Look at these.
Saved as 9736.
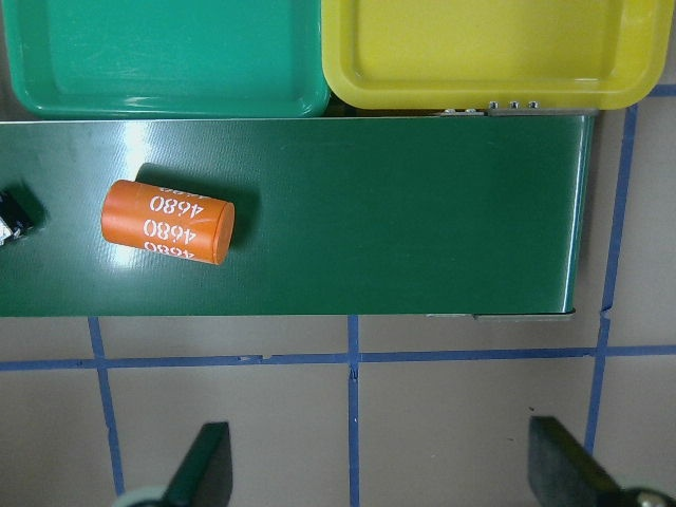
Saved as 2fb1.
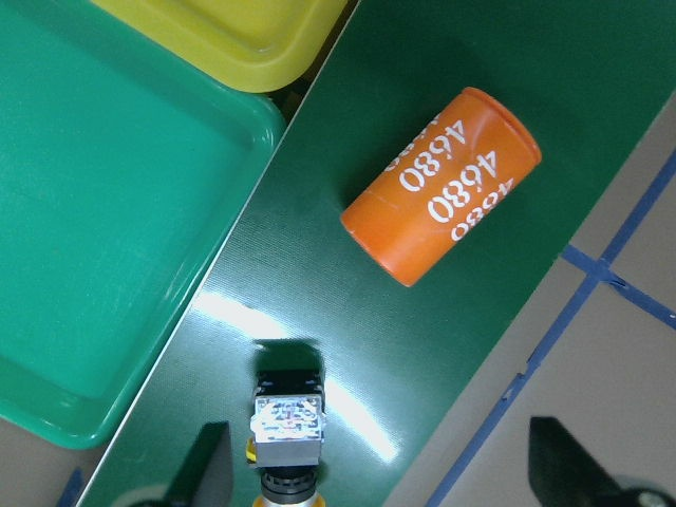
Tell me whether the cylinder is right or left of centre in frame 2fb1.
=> Right
